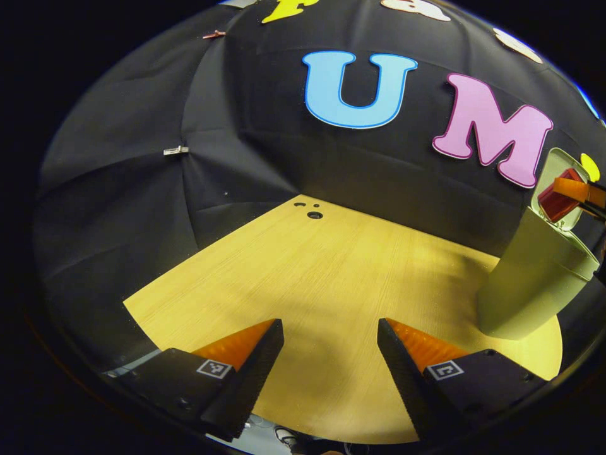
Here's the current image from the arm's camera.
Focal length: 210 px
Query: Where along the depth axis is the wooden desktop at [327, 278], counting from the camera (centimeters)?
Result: 42.8 centimeters
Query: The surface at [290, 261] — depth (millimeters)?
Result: 473 millimeters
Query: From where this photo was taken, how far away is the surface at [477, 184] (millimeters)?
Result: 410 millimeters
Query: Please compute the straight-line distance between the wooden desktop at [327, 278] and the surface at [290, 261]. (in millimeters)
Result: 100 millimeters
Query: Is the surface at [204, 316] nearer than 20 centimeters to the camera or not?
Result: no
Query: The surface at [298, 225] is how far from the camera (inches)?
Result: 24.6 inches
